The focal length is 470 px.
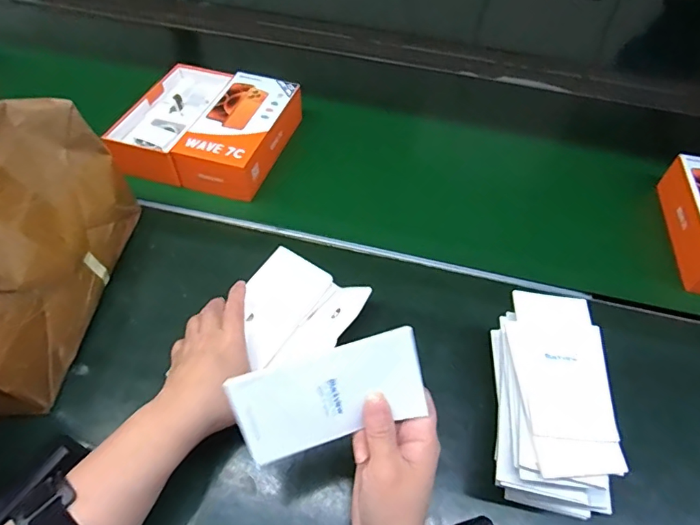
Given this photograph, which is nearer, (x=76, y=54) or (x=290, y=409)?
(x=290, y=409)

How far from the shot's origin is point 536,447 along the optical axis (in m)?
0.34

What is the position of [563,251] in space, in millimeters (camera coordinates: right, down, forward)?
(261, -14, 566)

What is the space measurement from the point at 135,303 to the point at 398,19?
40.93 inches

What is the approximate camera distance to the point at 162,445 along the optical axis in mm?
359

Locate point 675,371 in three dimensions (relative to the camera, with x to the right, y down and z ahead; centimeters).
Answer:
(31.3, 10.5, 44.2)

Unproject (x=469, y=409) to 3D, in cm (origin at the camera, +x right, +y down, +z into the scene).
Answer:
(11.0, 13.5, 42.9)

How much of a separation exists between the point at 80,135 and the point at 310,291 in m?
0.26

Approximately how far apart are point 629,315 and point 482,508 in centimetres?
25.1

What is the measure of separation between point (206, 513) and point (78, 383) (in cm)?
18.2

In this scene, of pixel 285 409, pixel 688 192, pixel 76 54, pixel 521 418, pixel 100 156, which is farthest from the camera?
pixel 76 54

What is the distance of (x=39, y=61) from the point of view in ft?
2.72

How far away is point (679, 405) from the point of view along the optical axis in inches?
16.92

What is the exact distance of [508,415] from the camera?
366mm

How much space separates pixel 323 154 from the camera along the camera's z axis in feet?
2.15

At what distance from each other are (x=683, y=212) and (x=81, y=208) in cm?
65.8

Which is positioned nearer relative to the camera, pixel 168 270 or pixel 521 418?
pixel 521 418

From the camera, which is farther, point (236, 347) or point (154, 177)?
point (154, 177)

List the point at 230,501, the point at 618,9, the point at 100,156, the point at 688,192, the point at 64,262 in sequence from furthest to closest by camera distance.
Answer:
the point at 618,9 > the point at 688,192 > the point at 100,156 > the point at 64,262 > the point at 230,501

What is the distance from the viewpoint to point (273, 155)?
0.62 m

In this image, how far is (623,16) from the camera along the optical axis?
4.345 ft

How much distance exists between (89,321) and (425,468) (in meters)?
0.35

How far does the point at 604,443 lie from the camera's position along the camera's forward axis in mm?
337
